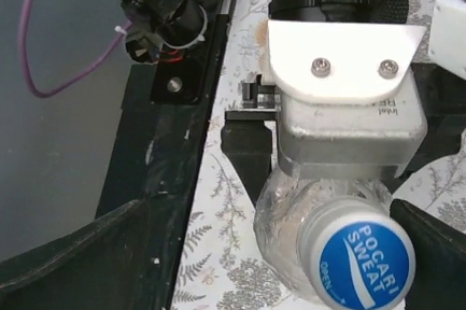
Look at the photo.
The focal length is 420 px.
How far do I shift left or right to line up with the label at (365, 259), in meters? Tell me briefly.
The TCP must translate sideways to align with the label at (365, 259), by 0.026 m right.
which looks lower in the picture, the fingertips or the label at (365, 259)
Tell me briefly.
The label at (365, 259) is lower in the picture.
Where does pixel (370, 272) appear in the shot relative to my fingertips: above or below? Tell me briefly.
In the shot, pixel (370, 272) is below the fingertips.
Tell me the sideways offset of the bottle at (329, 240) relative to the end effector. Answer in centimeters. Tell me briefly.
Relative to the jaws, the side-to-side position of the bottle at (329, 240) is 1.7 cm right.
